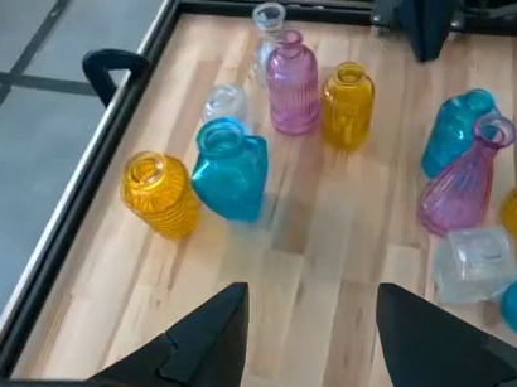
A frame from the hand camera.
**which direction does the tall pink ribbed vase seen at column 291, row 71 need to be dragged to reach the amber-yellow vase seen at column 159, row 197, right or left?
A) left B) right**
A)

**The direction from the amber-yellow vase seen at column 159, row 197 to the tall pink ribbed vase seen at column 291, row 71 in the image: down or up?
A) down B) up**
B)

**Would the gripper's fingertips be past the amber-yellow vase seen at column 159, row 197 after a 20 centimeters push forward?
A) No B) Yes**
A)

